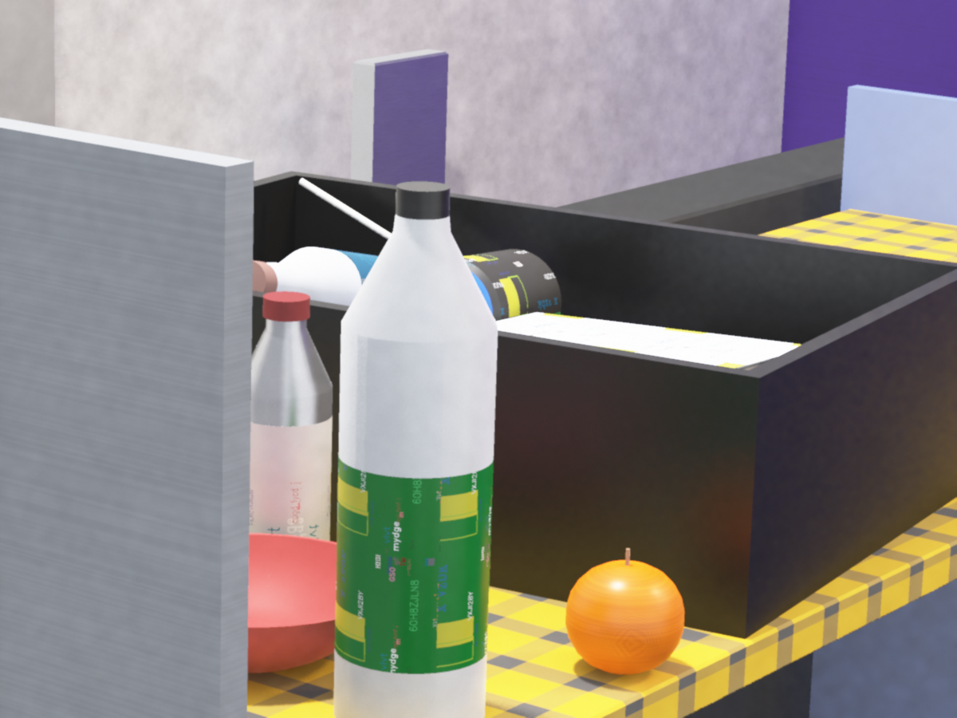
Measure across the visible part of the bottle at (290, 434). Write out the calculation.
Physical size ≈ 15.6 cm
Edge pixels: (289, 535), (293, 292)
Apparent size = √((293 - 289)² + (535 - 292)²) = 243 px
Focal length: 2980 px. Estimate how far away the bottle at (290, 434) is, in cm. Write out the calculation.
Distance = focal length × physical size / apparent size = 2980 × 15.6 / 243 = 191.3 cm
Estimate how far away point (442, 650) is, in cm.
168.4
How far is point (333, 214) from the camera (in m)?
2.43
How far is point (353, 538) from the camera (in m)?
1.68
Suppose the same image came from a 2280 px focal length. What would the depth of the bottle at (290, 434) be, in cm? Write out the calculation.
Distance = focal length × physical size / apparent size = 2280 × 15.6 / 243 = 146.4 cm
